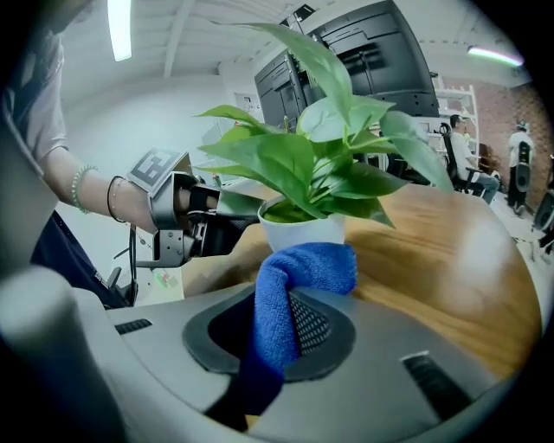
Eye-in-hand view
How far is the blue cloth from where the picture was taken? Reply in plain English. Answer None if you can't see it.
The depth of the blue cloth is 4.0 inches.
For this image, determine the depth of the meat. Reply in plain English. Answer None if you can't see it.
None
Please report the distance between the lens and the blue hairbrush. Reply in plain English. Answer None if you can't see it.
None
Camera distance of point (367, 242)? Reply in plain English.
In camera coordinates, point (367, 242) has a depth of 6.7 inches.
